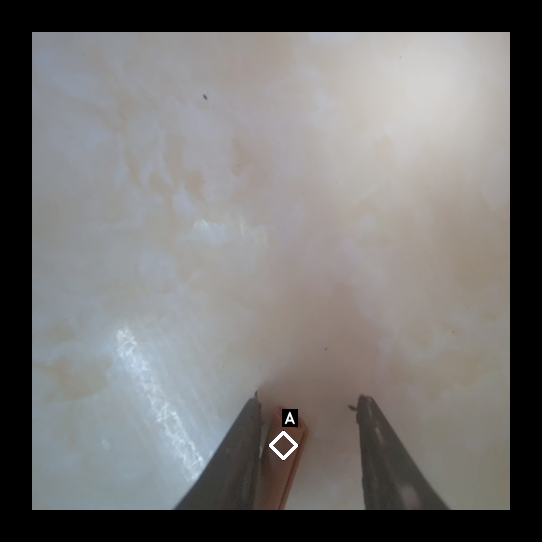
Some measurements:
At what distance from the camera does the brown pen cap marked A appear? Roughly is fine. It's 9 cm away.
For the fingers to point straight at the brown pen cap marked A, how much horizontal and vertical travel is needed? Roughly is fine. 1 cm left and 1 cm down in the tool frame.
